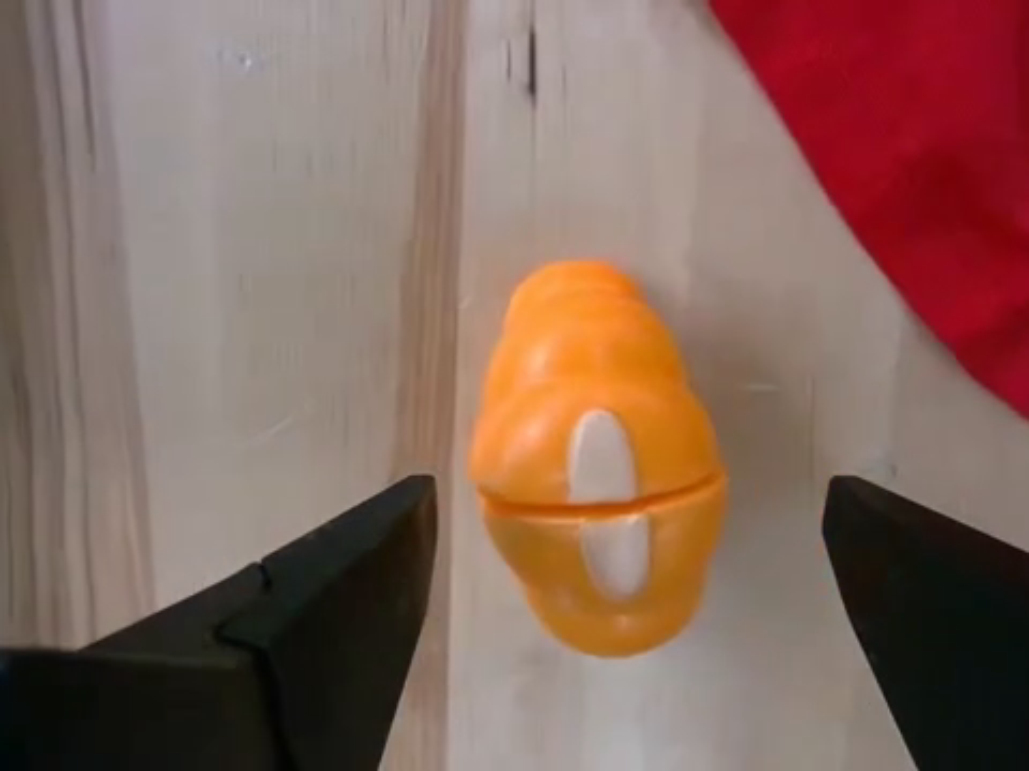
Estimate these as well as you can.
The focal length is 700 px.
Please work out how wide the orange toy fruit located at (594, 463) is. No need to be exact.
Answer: about 4 cm
